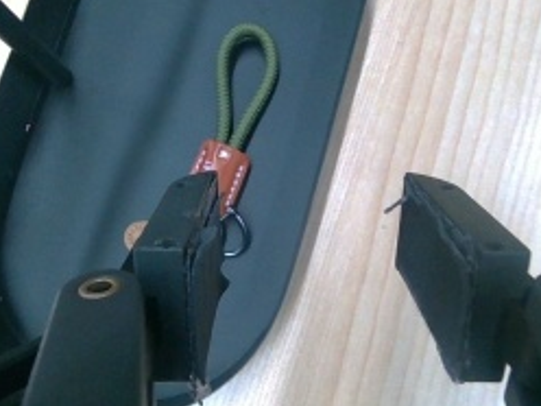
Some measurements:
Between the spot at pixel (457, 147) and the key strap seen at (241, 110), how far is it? 11.1 cm
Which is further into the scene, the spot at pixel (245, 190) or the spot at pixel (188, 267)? the spot at pixel (245, 190)
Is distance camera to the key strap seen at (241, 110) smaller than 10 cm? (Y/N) N
